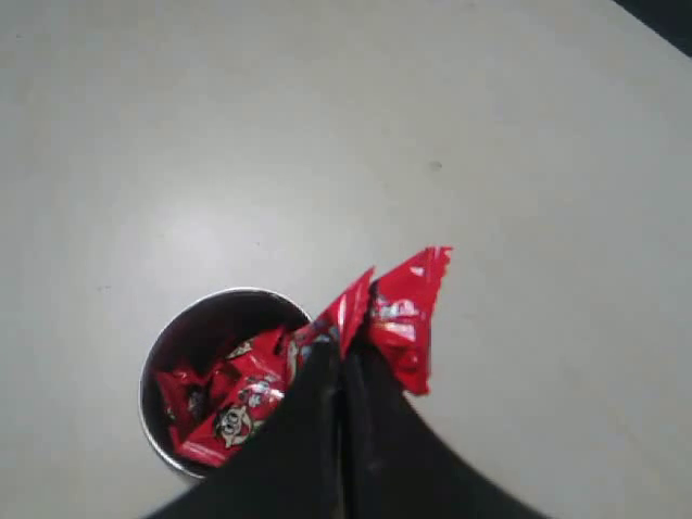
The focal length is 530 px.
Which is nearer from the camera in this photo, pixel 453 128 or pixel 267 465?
pixel 267 465

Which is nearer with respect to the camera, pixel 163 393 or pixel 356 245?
pixel 163 393

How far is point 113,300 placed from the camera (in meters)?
0.29

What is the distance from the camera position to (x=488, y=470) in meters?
0.24

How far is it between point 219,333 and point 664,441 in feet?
0.64

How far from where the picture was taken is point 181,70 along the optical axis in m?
0.39

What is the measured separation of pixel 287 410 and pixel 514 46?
1.190ft

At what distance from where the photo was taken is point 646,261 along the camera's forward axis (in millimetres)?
282

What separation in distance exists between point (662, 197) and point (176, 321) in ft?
0.88

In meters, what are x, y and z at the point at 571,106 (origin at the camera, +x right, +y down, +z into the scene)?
(0.145, -0.098, 0.342)

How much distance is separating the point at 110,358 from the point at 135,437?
0.04 m

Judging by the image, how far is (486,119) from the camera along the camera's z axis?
1.124 feet

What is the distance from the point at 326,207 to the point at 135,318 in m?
0.12

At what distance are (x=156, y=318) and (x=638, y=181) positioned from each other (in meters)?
0.28

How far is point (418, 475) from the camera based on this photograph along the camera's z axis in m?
0.07

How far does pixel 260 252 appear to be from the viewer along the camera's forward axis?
0.30 metres

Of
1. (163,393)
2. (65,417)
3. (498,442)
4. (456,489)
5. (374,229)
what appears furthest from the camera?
(374,229)

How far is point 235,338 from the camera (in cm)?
21.7

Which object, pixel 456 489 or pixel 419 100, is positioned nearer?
pixel 456 489

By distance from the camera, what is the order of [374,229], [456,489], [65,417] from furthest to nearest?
[374,229], [65,417], [456,489]

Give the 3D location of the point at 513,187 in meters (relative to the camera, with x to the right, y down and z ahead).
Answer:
(0.098, -0.042, 0.314)

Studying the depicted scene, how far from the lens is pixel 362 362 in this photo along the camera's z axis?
0.10 m

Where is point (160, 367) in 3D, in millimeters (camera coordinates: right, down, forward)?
(-67, 39, 196)
